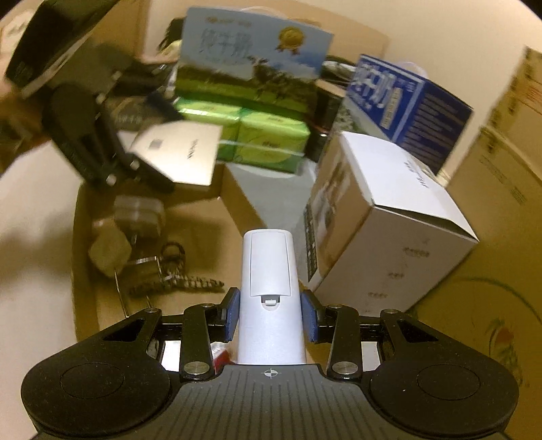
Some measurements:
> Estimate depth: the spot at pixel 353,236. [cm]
Around 17.8 centimetres
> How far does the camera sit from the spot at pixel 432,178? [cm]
Around 22.4 centimetres
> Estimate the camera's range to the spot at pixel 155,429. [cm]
Around 3.5 centimetres
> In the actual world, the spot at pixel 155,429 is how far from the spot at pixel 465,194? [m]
Around 0.288 metres
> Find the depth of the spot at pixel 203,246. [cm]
Around 31.9 centimetres
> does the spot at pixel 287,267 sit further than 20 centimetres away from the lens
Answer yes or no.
No
